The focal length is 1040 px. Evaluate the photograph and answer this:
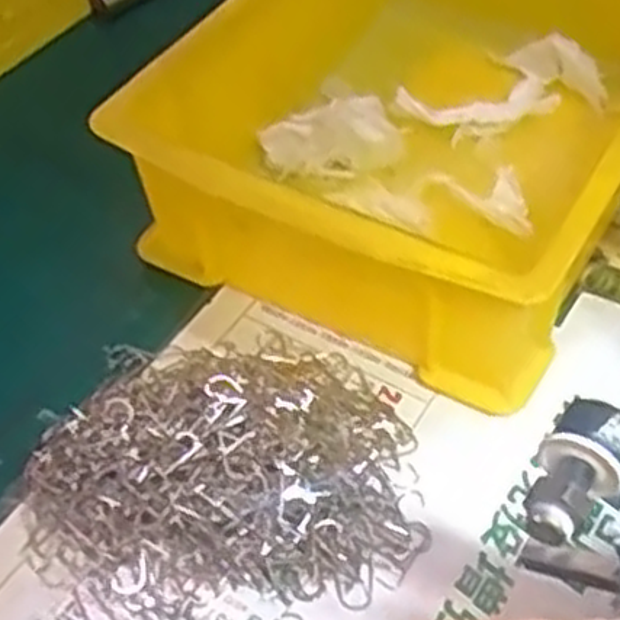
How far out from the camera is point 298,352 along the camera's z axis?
402 millimetres

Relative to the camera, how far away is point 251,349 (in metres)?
0.404

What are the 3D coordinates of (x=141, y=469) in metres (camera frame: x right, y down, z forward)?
(-0.057, 0.055, 0.358)

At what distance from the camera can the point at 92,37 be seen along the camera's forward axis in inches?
21.29

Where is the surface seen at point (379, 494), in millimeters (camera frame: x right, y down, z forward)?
(24, 64, 356)

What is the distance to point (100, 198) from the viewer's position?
460 millimetres

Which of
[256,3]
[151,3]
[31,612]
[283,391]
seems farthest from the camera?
[151,3]

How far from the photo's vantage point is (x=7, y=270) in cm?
44.9

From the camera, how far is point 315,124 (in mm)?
447

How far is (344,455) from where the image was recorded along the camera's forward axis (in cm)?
35.9

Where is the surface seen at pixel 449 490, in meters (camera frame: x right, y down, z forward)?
(0.049, 0.063, 0.359)

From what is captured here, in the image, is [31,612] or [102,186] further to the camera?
[102,186]

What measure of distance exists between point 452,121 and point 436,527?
0.203m

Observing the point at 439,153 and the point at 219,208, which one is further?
the point at 439,153

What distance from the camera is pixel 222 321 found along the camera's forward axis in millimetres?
415

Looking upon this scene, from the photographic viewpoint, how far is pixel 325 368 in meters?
0.396

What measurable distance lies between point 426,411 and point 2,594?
159 millimetres

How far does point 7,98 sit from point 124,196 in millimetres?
98

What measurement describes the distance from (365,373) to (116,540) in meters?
0.110

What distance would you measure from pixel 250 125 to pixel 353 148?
0.047 meters

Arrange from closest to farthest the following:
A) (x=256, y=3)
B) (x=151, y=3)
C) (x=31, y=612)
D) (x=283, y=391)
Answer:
(x=31, y=612) → (x=283, y=391) → (x=256, y=3) → (x=151, y=3)

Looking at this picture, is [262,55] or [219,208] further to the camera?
[262,55]

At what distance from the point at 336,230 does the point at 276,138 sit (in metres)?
0.133
